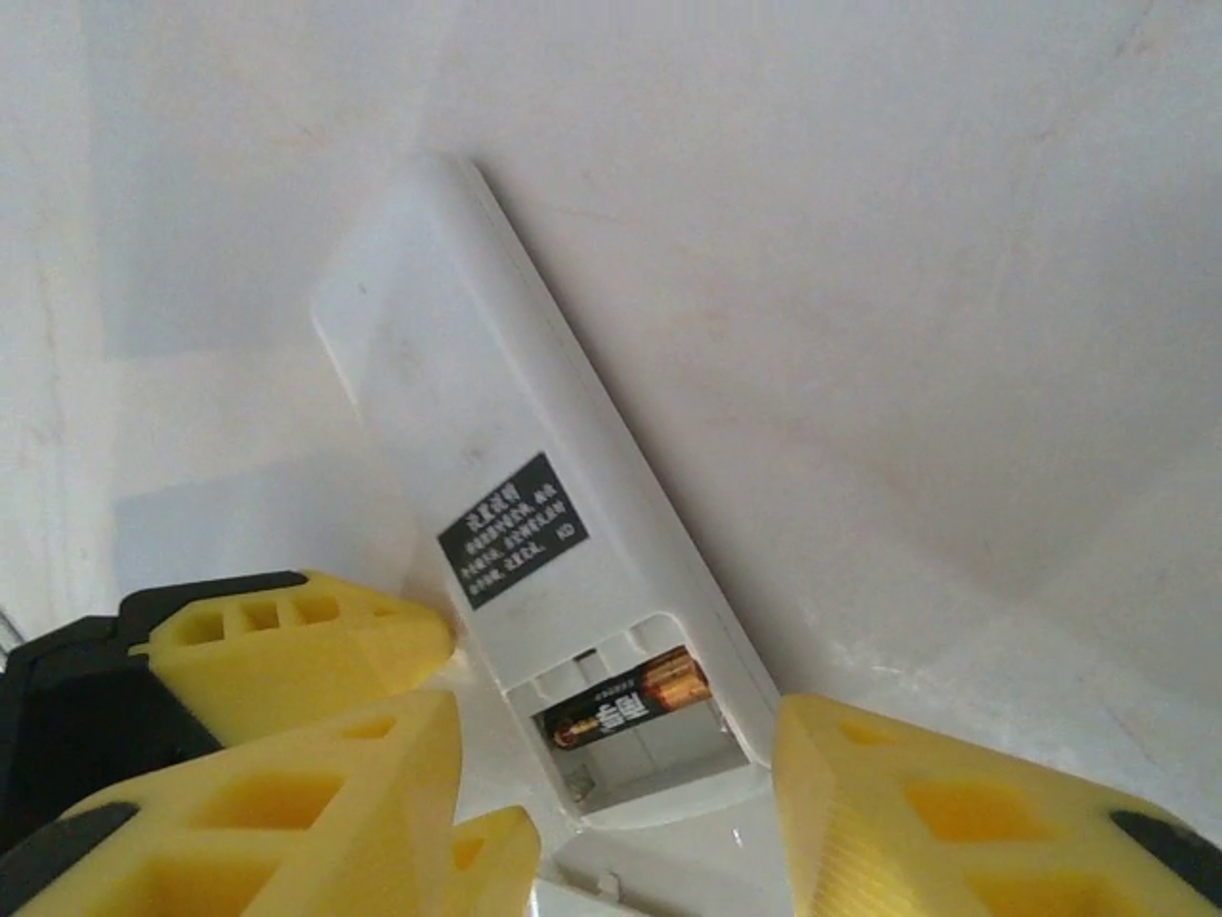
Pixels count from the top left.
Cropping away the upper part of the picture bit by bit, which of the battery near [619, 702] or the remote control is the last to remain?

The battery

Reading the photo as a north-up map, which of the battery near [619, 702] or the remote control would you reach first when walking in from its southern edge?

The battery

